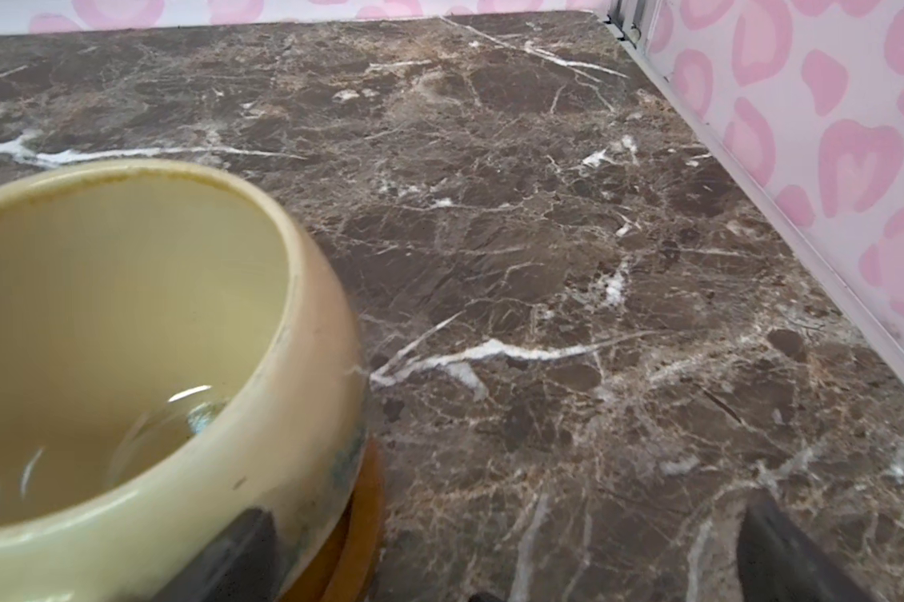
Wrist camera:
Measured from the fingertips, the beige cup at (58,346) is 0.130 metres away.
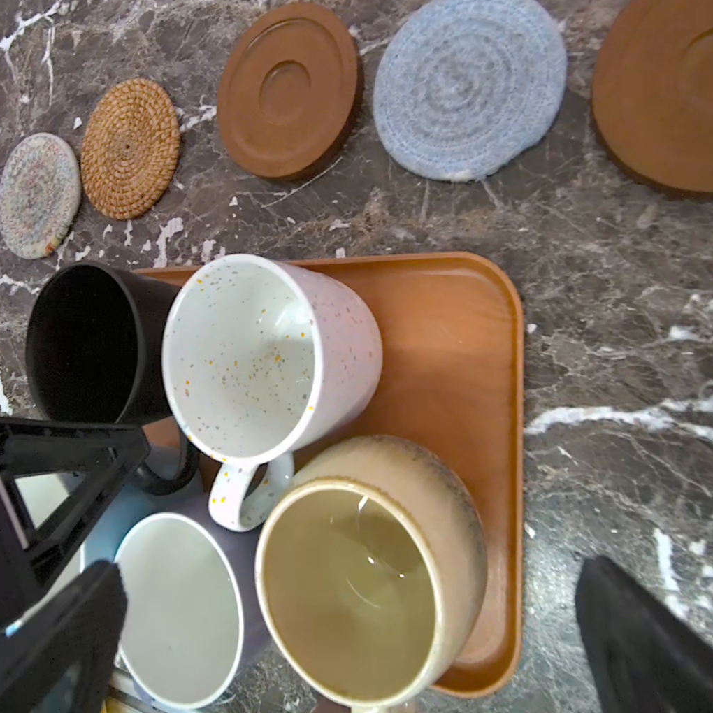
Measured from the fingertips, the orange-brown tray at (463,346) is 0.186 metres away.
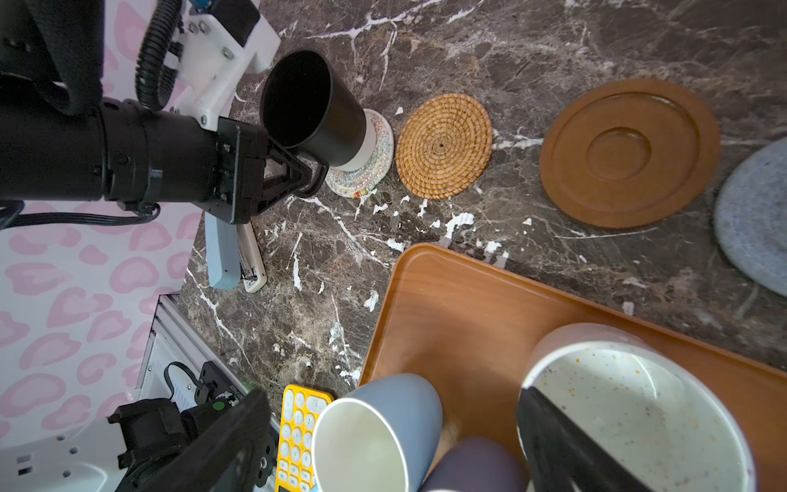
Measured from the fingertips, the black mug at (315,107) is 0.312 metres away.
